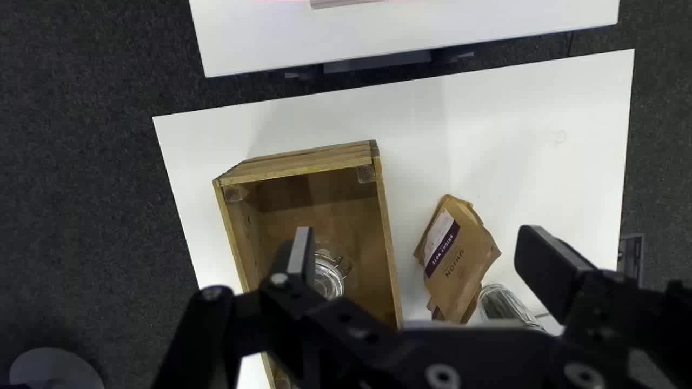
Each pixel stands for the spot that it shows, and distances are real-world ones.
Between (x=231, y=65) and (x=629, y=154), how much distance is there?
138.7cm

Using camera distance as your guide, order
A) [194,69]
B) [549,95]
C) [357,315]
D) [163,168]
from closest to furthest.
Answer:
[357,315] < [549,95] < [194,69] < [163,168]

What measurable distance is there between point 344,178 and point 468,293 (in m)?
0.262

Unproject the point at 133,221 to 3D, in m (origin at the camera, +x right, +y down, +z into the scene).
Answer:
(-0.821, 0.110, 1.471)

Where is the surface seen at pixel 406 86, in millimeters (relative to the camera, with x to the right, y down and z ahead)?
(102, -166, 571)

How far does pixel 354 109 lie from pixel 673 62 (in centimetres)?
126.5

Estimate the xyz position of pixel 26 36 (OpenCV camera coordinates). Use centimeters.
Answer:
(-110.5, -55.5, 130.4)

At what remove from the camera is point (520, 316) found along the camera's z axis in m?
0.561

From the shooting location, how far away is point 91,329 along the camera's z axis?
1.618 m

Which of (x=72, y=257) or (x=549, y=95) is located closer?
(x=549, y=95)

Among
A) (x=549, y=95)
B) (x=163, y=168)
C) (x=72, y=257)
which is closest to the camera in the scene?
(x=549, y=95)

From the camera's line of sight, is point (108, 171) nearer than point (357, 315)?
No

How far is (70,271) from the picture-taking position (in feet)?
5.064

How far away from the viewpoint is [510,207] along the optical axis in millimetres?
619

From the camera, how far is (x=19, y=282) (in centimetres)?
157.0

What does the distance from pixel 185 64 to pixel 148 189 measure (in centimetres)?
49.8

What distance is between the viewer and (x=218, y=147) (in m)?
0.610

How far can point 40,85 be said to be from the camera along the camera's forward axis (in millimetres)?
1345

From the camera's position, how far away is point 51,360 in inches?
63.44

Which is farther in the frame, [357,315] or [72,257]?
[72,257]

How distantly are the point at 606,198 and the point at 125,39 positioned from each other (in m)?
1.472

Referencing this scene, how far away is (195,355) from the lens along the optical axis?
83 mm

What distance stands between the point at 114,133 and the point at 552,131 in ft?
4.670
